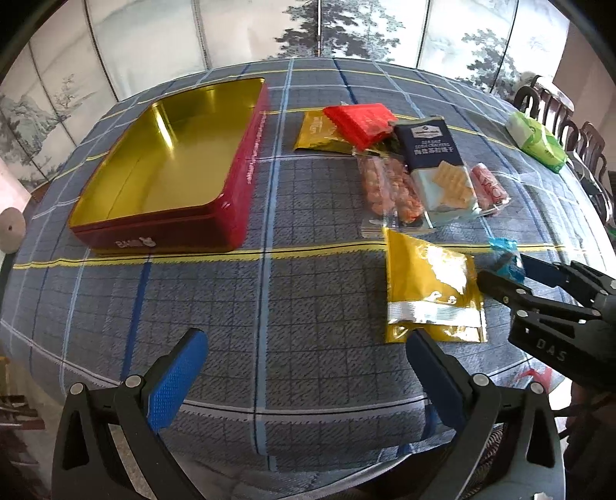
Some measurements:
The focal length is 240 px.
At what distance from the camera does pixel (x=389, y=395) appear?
Looks like 115 millimeters.
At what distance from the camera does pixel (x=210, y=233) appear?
Looks like 150 millimeters.
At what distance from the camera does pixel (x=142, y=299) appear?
Looks like 152 millimeters.
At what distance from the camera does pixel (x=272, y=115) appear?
Looks like 267 millimeters.
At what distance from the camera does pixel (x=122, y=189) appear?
Looks like 211 millimeters.
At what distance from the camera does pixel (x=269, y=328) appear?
Looks like 143 millimeters.
